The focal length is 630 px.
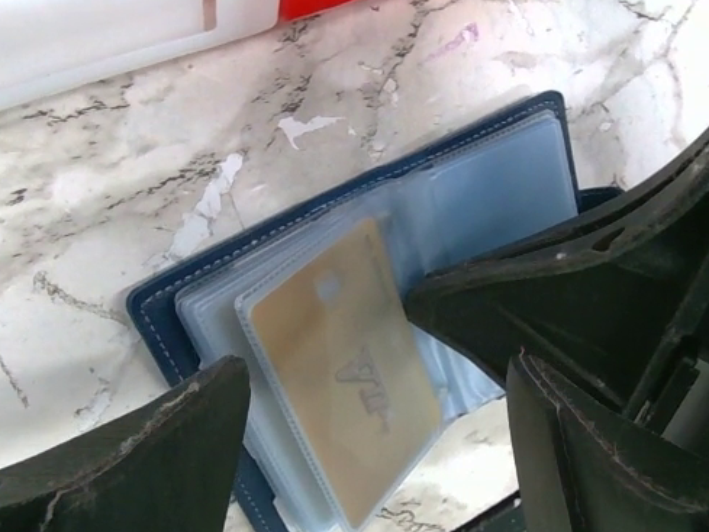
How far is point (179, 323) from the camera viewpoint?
179mm

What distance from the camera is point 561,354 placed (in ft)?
0.573

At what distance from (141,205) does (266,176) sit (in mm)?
35

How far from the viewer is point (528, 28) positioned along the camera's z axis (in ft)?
0.709

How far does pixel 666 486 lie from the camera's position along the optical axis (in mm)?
69

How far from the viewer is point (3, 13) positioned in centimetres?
11.0

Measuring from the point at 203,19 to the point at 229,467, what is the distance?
9.3 centimetres

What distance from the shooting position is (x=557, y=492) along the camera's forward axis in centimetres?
9.8

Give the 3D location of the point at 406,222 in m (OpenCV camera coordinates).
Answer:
(0.017, -0.014, 0.201)

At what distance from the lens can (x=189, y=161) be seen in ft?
0.570

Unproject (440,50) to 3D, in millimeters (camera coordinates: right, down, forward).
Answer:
(28, -69, 202)

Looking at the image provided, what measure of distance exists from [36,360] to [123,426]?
8.2 centimetres

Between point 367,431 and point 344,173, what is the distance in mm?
82

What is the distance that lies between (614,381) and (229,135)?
12.5 centimetres

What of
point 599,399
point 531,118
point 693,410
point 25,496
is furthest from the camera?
point 531,118

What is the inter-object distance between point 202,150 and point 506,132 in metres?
0.099

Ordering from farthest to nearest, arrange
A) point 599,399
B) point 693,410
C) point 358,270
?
1. point 358,270
2. point 599,399
3. point 693,410

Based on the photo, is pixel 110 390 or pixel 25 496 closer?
pixel 25 496

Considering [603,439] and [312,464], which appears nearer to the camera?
[603,439]

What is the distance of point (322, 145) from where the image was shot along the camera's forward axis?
0.191m

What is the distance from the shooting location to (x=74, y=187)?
0.163m

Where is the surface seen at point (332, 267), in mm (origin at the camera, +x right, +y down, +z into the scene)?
(-6, 1, 185)
